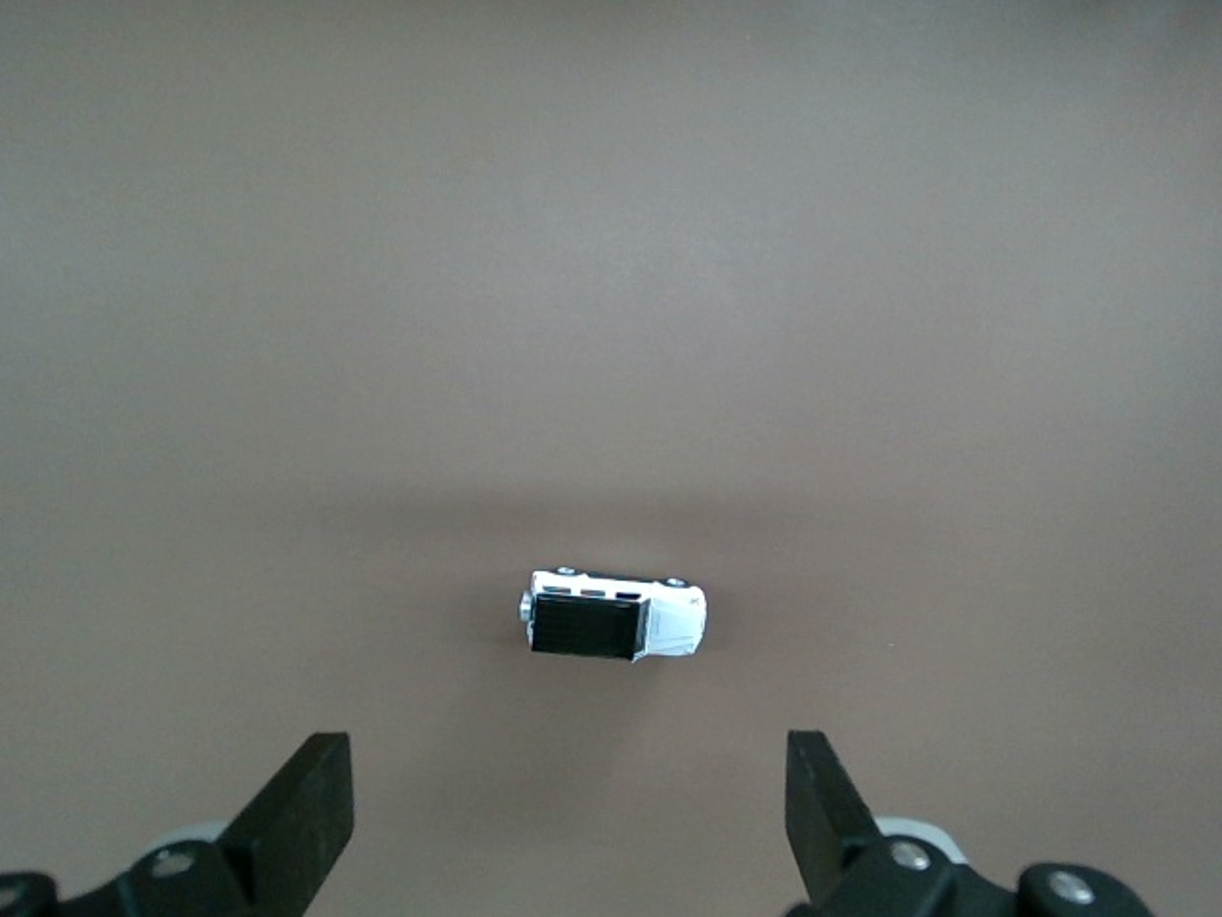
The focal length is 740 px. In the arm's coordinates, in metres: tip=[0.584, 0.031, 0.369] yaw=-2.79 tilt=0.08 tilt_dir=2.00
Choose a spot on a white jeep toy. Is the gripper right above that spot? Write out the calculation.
White jeep toy: pixel (579, 612)
Where the gripper would land: (599, 467)
Error right in the image ≈ -0.015 m
Error up in the image ≈ -0.089 m
Image right, in the arm's axes = (cos(yaw), sin(yaw)) = (cos(-2.79), sin(-2.79)) = (-0.939, -0.344)
Image up, in the arm's axes = (-sin(yaw), cos(yaw)) = (0.344, -0.939)
Move = error right × image right + error up × image up = -0.015 × (-0.939, -0.344) + (-0.089) × (0.344, -0.939) = (-0.017, 0.089) m
Goal = tip + move = (0.584, 0.031) + (-0.017, 0.089) = (0.567, 0.120) m
Distance to move = √((-0.017)² + 0.089²) = 0.091 m
Lined up (within 0.02 m)? 0.091 ≥ 0.02, so no
